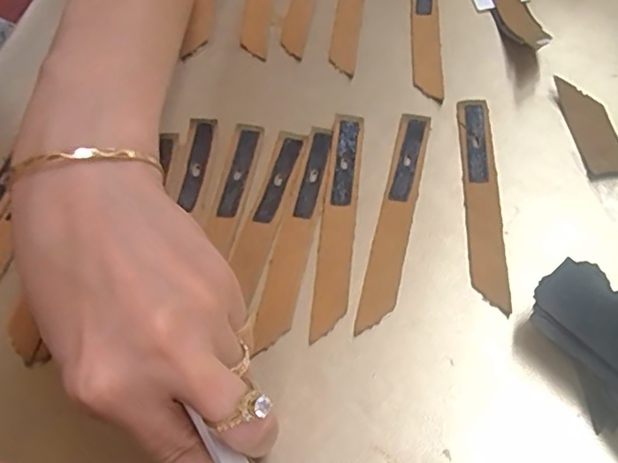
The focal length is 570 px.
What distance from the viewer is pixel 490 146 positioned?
0.293 meters

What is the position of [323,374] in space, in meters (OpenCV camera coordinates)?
(0.007, 0.062, 0.245)

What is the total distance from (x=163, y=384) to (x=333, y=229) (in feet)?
0.407

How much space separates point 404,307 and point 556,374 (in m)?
0.072

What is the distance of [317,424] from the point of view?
0.769 ft

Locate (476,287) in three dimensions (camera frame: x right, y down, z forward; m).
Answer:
(0.078, 0.026, 0.254)

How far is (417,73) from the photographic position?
1.086 ft

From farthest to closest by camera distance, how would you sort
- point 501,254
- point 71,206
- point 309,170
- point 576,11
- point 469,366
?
point 576,11
point 309,170
point 501,254
point 469,366
point 71,206

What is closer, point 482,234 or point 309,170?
point 482,234

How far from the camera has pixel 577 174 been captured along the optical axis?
279 millimetres

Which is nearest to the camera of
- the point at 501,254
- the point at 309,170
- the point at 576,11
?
the point at 501,254

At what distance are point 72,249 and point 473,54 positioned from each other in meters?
0.248

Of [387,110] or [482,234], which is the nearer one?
[482,234]

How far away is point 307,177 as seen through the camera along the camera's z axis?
0.990 feet

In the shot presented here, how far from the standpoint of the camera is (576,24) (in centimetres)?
33.9

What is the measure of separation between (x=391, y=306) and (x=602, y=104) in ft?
0.551

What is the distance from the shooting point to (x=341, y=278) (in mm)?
267

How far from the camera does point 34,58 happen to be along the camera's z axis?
0.395m

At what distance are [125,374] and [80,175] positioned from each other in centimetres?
7.3

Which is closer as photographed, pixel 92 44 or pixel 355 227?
pixel 92 44

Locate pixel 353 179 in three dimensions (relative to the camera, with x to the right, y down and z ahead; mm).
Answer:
(24, -27, 296)

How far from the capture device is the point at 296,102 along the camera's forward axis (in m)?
0.329
